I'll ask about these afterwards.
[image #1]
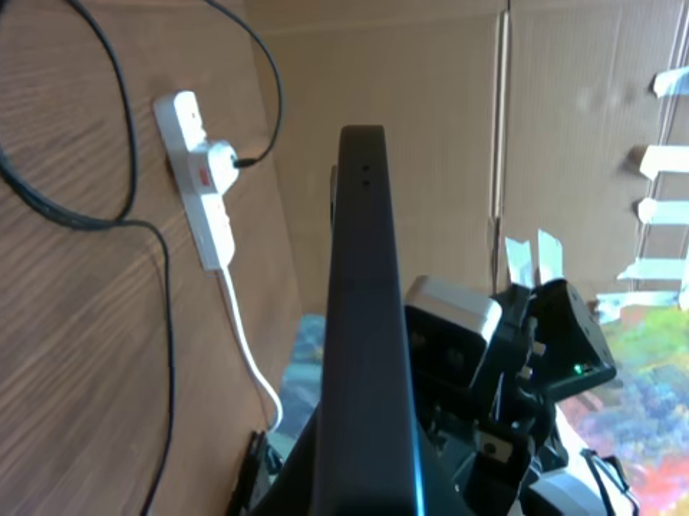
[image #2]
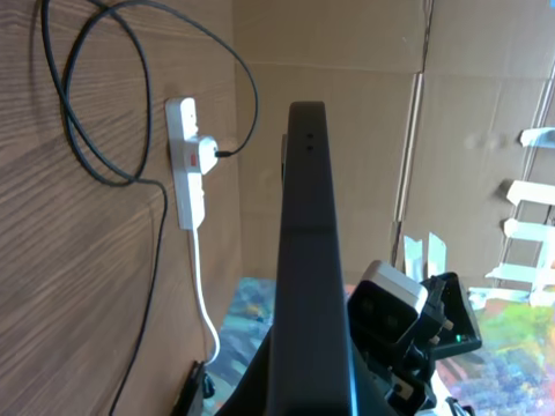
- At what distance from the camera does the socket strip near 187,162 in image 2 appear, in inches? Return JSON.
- {"value_in": 22.3}
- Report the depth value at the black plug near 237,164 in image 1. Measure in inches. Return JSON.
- {"value_in": 21.2}
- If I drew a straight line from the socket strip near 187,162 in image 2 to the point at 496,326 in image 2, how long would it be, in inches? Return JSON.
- {"value_in": 41.4}
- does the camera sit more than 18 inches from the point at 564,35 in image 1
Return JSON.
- {"value": true}
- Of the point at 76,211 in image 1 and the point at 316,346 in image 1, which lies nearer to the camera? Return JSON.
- {"value": "point at 76,211 in image 1"}
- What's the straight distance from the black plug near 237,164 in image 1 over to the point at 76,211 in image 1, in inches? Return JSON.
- {"value_in": 8.0}
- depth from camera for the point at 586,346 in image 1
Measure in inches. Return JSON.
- {"value_in": 10.2}
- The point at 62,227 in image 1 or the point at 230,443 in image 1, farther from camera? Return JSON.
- {"value": "point at 230,443 in image 1"}
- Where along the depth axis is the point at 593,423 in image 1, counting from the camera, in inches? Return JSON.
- {"value_in": 47.3}
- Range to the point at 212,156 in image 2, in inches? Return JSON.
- {"value_in": 23.0}
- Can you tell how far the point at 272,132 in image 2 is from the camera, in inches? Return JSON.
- {"value_in": 37.8}
